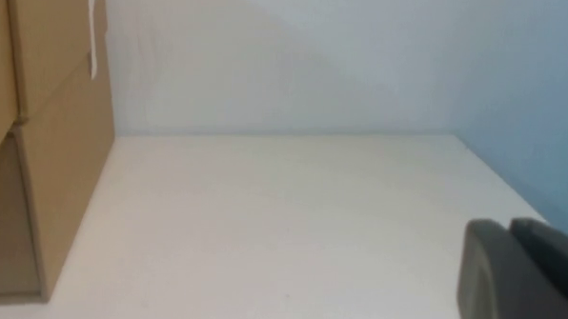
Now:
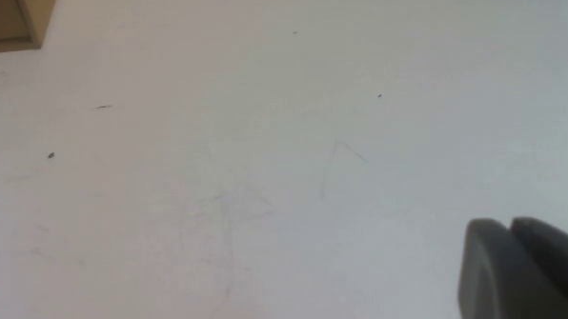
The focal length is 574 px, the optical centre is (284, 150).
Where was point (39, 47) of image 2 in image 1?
[47, 301]
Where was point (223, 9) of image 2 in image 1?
[221, 269]
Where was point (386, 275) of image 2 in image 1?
out of view
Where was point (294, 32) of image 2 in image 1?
[286, 296]
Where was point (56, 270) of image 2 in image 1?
out of view
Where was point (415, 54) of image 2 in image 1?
out of view
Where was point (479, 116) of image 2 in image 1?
out of view
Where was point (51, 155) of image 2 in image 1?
out of view
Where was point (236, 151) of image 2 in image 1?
out of view
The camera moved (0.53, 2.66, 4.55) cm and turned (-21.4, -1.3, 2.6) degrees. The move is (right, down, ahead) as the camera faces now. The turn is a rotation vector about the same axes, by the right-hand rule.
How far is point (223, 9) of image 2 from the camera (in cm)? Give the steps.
In image 1: (221, 269)
Lens distortion: small
With the camera's turn undone = (221, 269) rotated by (21.4, 1.3, -2.6) degrees = (235, 54)
Disparity in y = 54 - 9 = 45 px
Pixels from centre = 54 - 150 = -96 px
Depth = (focal length · move down - pixels from centre · move ahead) / disparity = (574 · 2.66 - (-96) · 4.55) / 45 = (1526.84 - (-436.8)) / 45 = 1963.64 / 45 = 43.6 cm
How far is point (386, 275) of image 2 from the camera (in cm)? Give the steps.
In image 1: out of view, so can't triangulate
Estimated depth ≈ 25.6 cm
